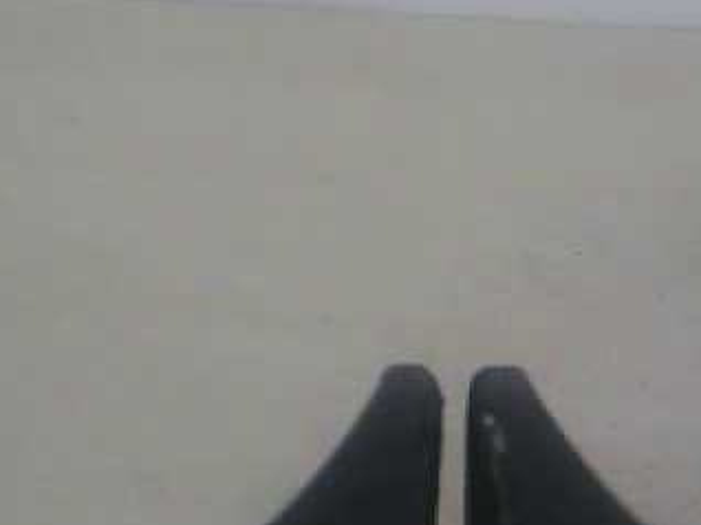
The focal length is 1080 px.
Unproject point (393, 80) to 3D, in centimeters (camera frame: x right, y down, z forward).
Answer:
(2.4, -10.1, 60.0)

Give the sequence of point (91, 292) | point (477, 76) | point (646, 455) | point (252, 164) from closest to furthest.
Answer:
point (646, 455)
point (91, 292)
point (252, 164)
point (477, 76)

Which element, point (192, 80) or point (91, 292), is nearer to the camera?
point (91, 292)

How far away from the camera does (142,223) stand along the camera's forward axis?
0.488 m

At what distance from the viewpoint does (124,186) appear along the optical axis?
51.1 cm

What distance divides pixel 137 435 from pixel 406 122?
0.242 metres

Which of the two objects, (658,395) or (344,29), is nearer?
(658,395)

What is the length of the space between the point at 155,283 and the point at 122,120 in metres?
0.141

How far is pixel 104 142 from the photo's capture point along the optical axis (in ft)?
1.786

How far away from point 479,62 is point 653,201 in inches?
6.46

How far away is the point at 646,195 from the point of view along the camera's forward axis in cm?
50.3

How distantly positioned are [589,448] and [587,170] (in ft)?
0.617

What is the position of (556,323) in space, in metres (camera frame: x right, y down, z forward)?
(0.082, 0.024, 0.428)

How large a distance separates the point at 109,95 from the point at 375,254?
19.8 cm

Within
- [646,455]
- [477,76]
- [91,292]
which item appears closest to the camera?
[646,455]

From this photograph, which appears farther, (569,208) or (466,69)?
(466,69)

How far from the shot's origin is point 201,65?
2.013 feet

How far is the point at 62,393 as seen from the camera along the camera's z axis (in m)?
0.402

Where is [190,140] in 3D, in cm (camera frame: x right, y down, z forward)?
(-7.8, -6.1, 54.6)

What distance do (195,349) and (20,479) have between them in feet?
0.253

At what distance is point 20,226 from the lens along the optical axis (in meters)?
0.488

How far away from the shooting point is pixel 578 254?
46.4 cm

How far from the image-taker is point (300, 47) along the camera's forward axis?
63.3cm
